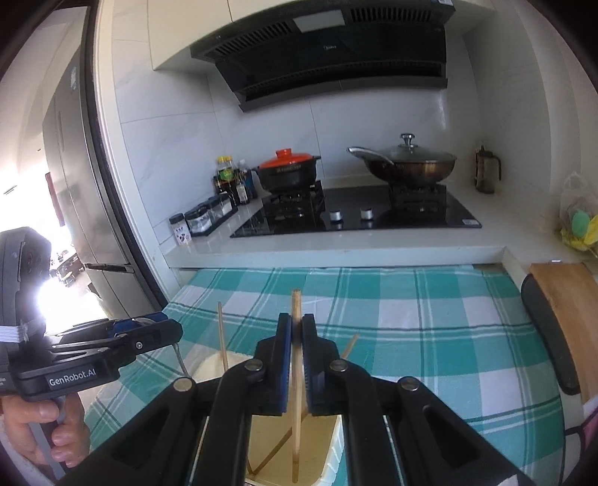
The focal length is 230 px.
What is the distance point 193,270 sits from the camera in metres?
0.719

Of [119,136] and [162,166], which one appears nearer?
[119,136]

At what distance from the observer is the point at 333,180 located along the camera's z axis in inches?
39.15

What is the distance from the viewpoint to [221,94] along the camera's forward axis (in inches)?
35.12

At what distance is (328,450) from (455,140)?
3.644 feet

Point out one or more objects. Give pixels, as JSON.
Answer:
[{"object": "cutting board", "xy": [568, 299]}, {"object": "wooden chopstick", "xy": [296, 299]}]

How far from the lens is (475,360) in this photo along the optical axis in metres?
0.252

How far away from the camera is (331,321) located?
41.3 cm

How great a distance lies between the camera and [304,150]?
0.967 meters

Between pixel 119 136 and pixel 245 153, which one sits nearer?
pixel 119 136

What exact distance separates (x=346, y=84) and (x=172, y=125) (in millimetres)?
702

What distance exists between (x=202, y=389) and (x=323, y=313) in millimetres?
383

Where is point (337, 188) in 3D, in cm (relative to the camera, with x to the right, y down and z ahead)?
(18.6, -30.9, 96.6)

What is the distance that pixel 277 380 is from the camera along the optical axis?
7.3cm

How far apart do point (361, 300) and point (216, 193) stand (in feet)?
2.710

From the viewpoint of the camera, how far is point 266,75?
0.683m

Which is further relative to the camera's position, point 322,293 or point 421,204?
point 421,204

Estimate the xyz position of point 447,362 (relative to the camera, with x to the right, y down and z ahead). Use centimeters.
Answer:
(23.7, 16.1, 27.1)
